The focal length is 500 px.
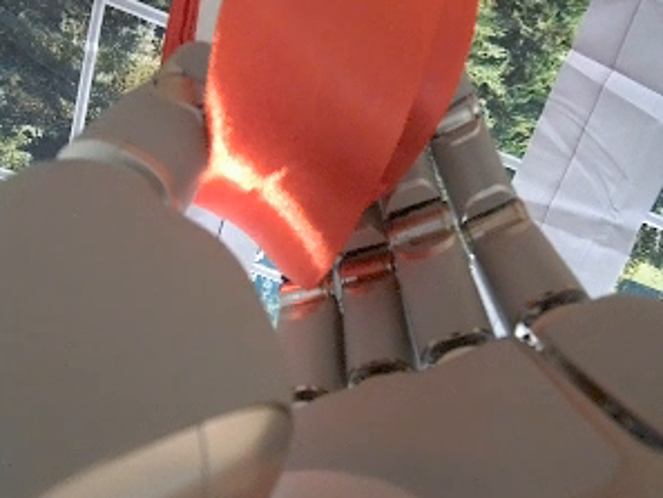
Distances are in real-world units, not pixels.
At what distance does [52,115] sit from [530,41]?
0.49m

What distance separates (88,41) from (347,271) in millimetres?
480

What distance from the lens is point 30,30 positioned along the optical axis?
0.48 m

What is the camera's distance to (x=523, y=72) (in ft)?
1.67

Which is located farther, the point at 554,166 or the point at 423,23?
the point at 554,166

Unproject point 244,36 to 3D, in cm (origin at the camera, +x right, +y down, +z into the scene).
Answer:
(-1.6, -3.5, 8.8)

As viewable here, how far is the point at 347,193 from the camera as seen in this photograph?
102 millimetres

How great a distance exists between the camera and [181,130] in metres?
0.09

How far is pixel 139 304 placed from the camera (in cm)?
5.4

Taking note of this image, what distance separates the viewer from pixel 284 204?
0.338 feet

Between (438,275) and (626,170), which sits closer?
(438,275)

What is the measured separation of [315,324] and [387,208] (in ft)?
0.10

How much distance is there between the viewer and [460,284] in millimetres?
109

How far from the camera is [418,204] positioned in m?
0.12

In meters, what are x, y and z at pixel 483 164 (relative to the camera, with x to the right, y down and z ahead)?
(0.037, -0.019, 0.125)

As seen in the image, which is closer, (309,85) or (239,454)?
(239,454)

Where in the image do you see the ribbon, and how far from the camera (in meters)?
(327, 36), 0.091 meters

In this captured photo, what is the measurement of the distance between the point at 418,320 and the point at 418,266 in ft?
0.04
